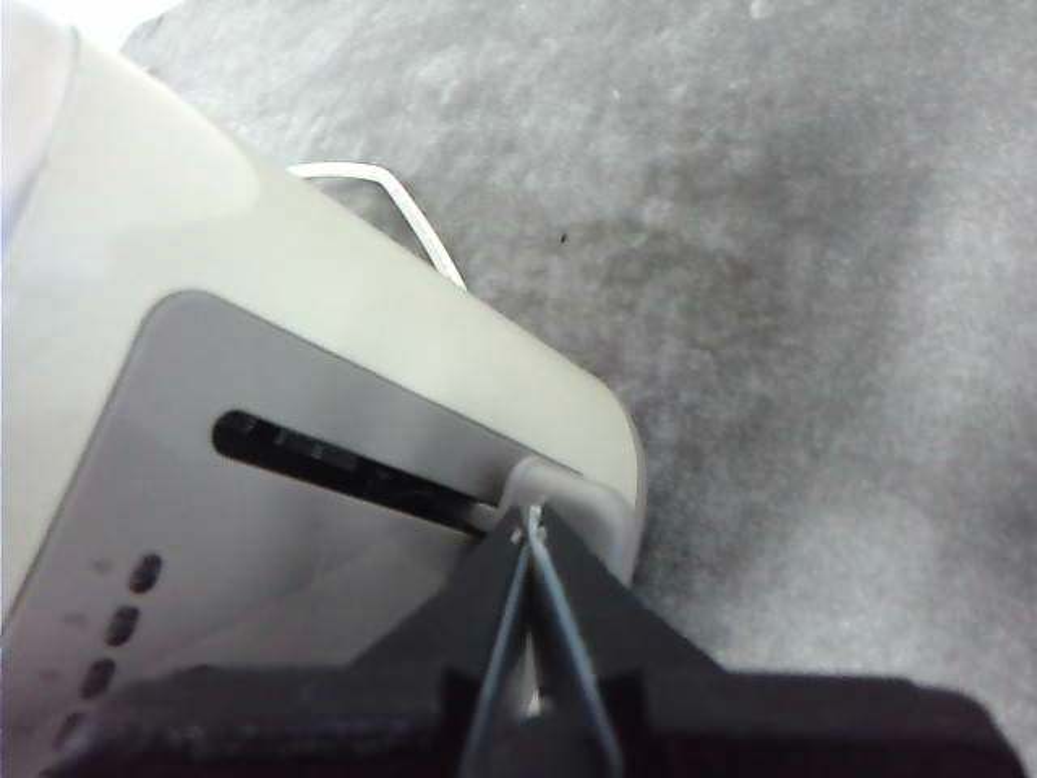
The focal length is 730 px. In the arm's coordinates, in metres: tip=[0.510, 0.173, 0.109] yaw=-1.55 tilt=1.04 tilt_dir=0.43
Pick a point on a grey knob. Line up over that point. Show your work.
Grey knob: pixel (571, 498)
Spot straight below the gripper: (724, 653)
Offset right in the image ≈ -0.008 m
Offset up in the image ≈ 0.021 m
Image right, in the arm's axes = (cos(yaw), sin(yaw)) = (cos(-1.55), sin(-1.55)) = (0.021, -1.000)
Image up, in the arm's axes = (-sin(yaw), cos(yaw)) = (1.000, 0.021)
Move = offset right × image right + offset up × image up = -0.008 × (0.021, -1.000) + 0.021 × (1.000, 0.021) = (0.021, 0.008) m
Goal = tip + move = (0.510, 0.173) + (0.021, 0.008) = (0.531, 0.181) m
Distance to move = √(0.021² + 0.008²) = 0.022 m
Lined up to begin with (within 0.02 m)? 0.022 ≥ 0.02, so no
